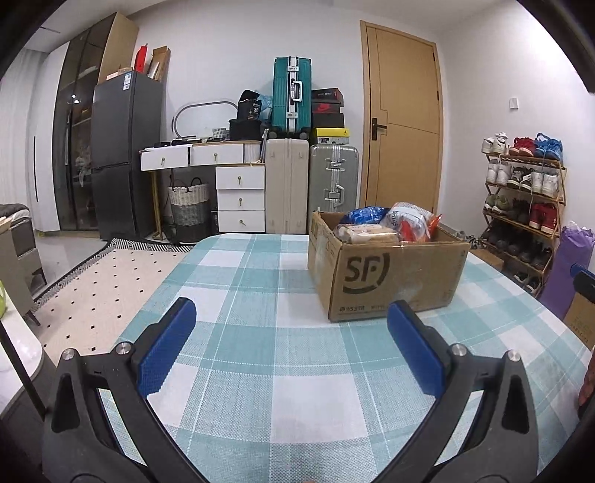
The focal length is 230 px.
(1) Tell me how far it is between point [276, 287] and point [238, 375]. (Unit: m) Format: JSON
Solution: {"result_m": 0.20}
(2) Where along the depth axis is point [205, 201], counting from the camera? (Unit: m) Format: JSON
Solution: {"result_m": 2.02}
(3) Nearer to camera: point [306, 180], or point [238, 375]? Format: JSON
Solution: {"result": "point [238, 375]"}
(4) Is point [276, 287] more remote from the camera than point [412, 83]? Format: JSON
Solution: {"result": false}
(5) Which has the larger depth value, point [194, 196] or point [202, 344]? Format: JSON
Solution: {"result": "point [194, 196]"}
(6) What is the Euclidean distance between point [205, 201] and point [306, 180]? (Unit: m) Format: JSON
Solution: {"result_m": 0.96}
